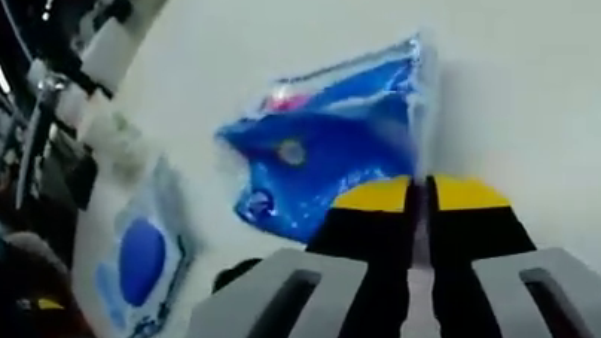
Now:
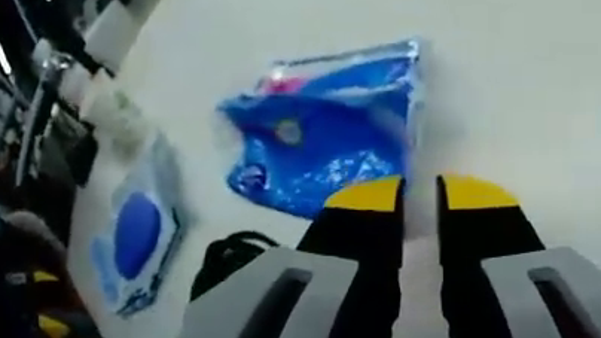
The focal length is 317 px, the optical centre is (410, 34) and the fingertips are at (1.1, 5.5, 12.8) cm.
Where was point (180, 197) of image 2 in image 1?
[185, 222]
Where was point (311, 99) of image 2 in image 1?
[310, 114]
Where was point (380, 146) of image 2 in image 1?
[385, 161]
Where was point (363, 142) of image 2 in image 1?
[367, 157]
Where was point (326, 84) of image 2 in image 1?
[328, 97]
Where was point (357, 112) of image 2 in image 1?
[358, 124]
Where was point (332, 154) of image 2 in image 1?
[337, 173]
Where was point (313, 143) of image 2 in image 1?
[317, 162]
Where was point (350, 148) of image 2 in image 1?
[355, 165]
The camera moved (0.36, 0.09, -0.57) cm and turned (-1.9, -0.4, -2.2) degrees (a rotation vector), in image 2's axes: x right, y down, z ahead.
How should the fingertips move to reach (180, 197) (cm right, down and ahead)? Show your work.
Same point in image 1: (185, 222)
Lens distortion: too large to triangulate
Depth ≈ 18.6 cm
Right of the camera ≈ -19.2 cm
Down from the camera ≈ 13.7 cm
From the fingertips = (right, down, depth) - fingertips = (-19.2, 13.7, 18.6) - (1.1, 5.5, 12.8) = (-20.3, 8.2, 5.8) cm
Would closing now pinch that exact spot? no
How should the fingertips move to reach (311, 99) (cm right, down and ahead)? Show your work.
Same point in image 1: (310, 114)
Lens distortion: small
Without the rotation = (310, 114) rotated by (1.9, 0.4, 2.2) degrees = (310, 99)
Parallax in x = 310 - 311 = -1 px, too small to triangulate
Depth ≈ 15.5 cm
Right of the camera ≈ -5.1 cm
Down from the camera ≈ 3.3 cm
From the fingertips = (right, down, depth) - fingertips = (-5.1, 3.3, 15.5) - (1.1, 5.5, 12.8) = (-6.2, -2.2, 2.7) cm
Would closing now pinch that exact spot? no
